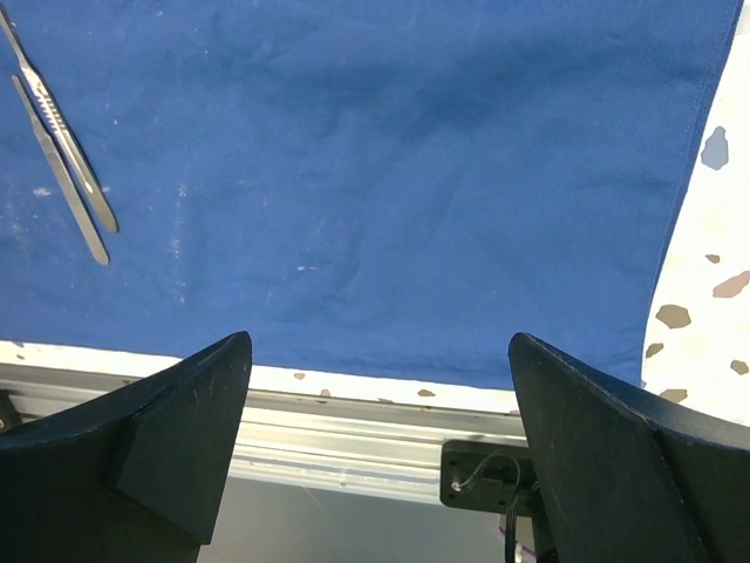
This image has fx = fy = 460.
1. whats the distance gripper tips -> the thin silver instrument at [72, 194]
26.5 cm
